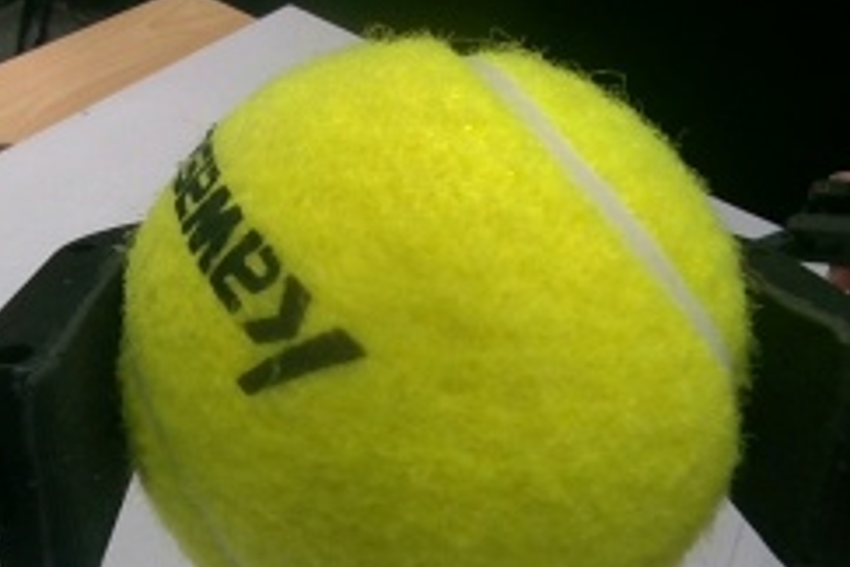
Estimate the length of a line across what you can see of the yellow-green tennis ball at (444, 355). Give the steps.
Physical size ≈ 5.0 cm
Endpoints: (126, 330), (740, 379)
Size in the image = √((740 − 126)² + (379 − 330)²) = 616 px
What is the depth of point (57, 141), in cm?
41.1
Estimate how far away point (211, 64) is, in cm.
49.2
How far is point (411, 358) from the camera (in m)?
0.050
